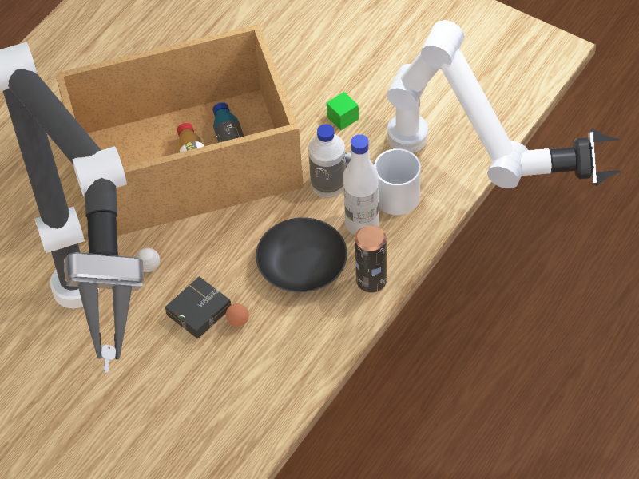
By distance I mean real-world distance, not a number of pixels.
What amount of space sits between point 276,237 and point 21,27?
1.718m

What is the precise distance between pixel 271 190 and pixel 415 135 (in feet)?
0.934

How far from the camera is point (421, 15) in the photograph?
10.909 ft

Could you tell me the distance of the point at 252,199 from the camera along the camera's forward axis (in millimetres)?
3071

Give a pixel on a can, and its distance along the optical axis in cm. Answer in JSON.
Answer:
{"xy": [371, 259], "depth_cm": 286.1}

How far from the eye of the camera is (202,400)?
111.64 inches

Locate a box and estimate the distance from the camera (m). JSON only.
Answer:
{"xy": [198, 307], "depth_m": 2.912}

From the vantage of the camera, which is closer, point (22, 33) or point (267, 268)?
point (267, 268)

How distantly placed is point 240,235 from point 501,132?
19.67 inches

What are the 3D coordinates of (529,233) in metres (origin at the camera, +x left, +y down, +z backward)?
(-0.496, -0.014, -4.022)

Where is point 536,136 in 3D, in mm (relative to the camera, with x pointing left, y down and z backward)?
(-535, -255, -4193)

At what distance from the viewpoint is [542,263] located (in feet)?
13.028

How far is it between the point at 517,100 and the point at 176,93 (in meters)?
0.637

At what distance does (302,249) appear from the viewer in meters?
3.003

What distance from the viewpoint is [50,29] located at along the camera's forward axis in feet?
10.960

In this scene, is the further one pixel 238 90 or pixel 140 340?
pixel 238 90

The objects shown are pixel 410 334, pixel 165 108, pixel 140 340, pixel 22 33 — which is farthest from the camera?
pixel 22 33

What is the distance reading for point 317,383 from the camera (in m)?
2.846

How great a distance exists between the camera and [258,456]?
277.0 centimetres
